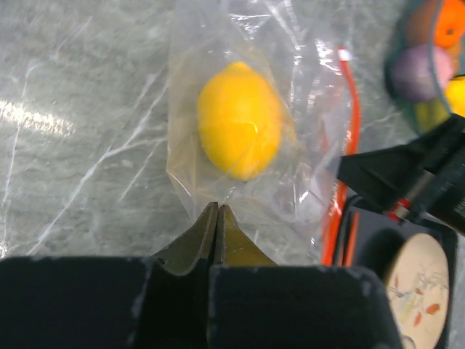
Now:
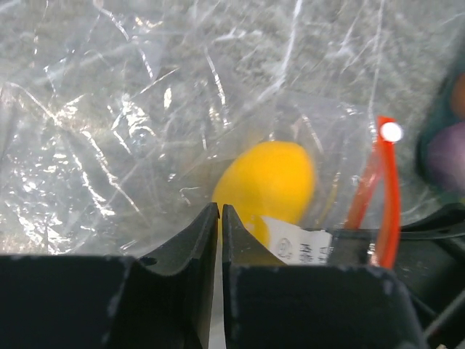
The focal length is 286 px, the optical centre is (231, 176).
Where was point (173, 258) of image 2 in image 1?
on the gripper
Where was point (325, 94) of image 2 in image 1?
[320, 15]
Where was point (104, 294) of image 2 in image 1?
on the gripper
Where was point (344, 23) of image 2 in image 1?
out of view
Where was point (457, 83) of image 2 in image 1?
[409, 21]
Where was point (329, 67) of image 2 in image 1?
out of view
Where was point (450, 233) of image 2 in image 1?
moved
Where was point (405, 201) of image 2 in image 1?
[380, 111]
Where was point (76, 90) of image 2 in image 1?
out of view
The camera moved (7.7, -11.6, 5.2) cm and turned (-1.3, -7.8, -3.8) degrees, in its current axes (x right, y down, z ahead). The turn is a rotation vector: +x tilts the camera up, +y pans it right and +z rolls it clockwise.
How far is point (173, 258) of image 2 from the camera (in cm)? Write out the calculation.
In image 1: it moves with the camera, so can't triangulate
Depth ≈ 7.9 cm
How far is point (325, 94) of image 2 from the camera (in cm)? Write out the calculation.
In image 1: (320, 15)
Lens distortion: small
With the camera's turn undone = (320, 15) rotated by (1.3, 7.8, 3.8) degrees = (378, 5)
Shift in y = 5 − 94 = -89 px
Pixels from centre = 5 − 176 = -171 px
Depth = (focal length × move down − pixels from centre × move ahead) / shift = (286 × (-11.6) − (-171) × 5.2) / (-89) = (-3317.6 − (-889.2)) / (-89) = -2428.4 / (-89) = 27.3 cm
